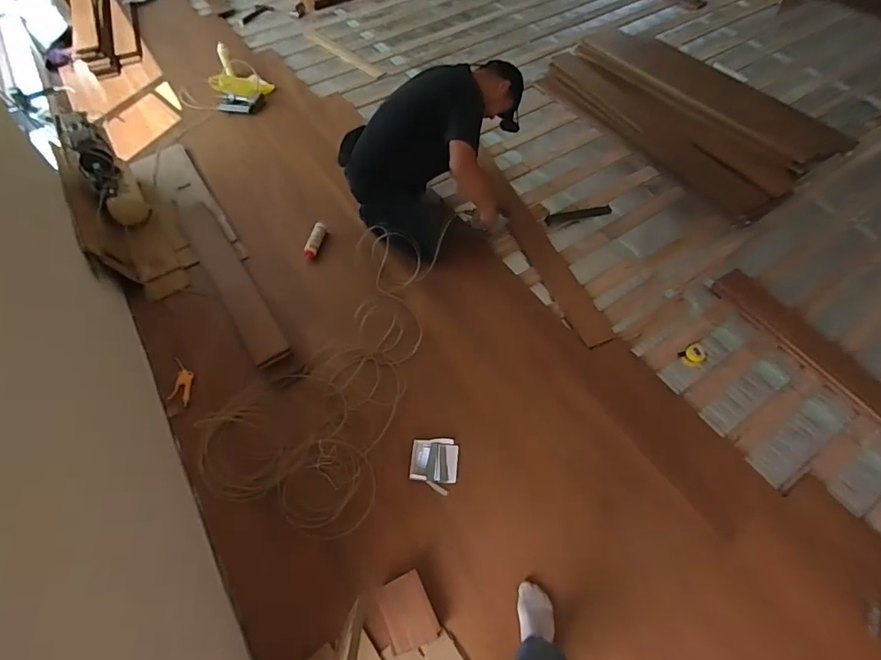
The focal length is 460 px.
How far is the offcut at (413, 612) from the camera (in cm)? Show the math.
Edges: (391, 580), (420, 647)
Real span across the line of sight ≈ 20.6 cm
Span in the image = √((420 - 391)² + (647 - 580)²) = 73 px
Distance from the camera = focal length · real span / span in the image = 460 · 20.6 / 73 = 129.8 cm
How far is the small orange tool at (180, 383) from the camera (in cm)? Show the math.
Edges: (177, 359), (167, 401)
Real span across the line of sight ≈ 16.1 cm
Span in the image = √((177 - 167)² + (401 - 359)²) = 43 px
Distance from the camera = focal length · real span / span in the image = 460 · 16.1 / 43 = 172.2 cm
